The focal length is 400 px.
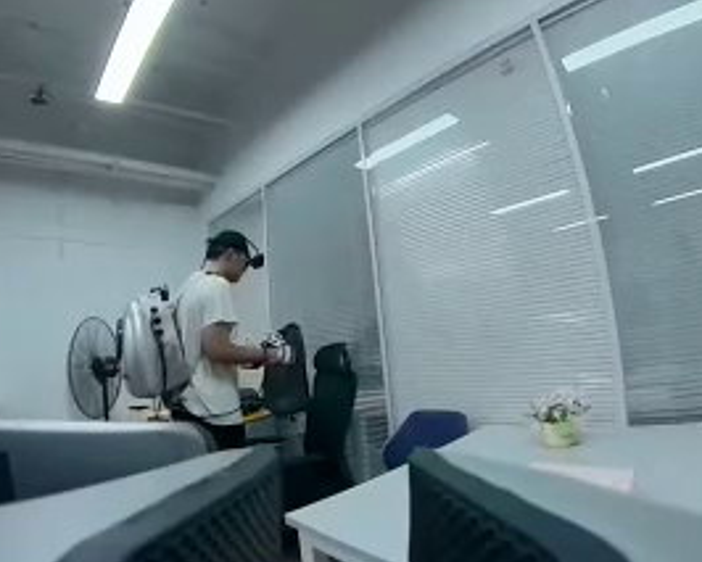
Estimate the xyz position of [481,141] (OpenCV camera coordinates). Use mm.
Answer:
(578, -611, 1640)

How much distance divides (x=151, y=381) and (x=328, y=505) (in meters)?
0.967

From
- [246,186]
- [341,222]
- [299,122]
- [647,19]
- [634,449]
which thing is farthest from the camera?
[246,186]

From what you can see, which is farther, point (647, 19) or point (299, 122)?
point (299, 122)

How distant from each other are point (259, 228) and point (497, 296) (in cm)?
204.2

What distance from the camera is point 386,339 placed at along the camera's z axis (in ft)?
6.664

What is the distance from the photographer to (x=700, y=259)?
1025mm

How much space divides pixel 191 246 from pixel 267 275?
149.4 cm

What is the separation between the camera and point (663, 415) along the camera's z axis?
1.095m

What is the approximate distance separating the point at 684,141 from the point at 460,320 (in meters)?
1.104

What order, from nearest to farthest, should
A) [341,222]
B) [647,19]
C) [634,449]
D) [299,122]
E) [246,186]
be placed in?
1. [634,449]
2. [647,19]
3. [341,222]
4. [299,122]
5. [246,186]

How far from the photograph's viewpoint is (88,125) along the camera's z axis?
329.5 centimetres

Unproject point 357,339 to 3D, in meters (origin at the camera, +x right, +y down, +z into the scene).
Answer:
(0.037, 0.323, 2.190)

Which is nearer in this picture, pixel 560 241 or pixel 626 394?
pixel 626 394

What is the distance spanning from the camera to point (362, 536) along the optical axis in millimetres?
753

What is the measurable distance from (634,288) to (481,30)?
131.8 centimetres

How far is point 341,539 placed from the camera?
750mm

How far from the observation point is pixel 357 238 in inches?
87.16

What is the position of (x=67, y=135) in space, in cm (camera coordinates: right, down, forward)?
(-273.0, -136.7, 317.3)

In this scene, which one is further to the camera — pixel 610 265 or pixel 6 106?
pixel 6 106

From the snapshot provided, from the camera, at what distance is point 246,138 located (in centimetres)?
332.1

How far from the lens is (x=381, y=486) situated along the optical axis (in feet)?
3.441

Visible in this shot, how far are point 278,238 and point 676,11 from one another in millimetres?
2587
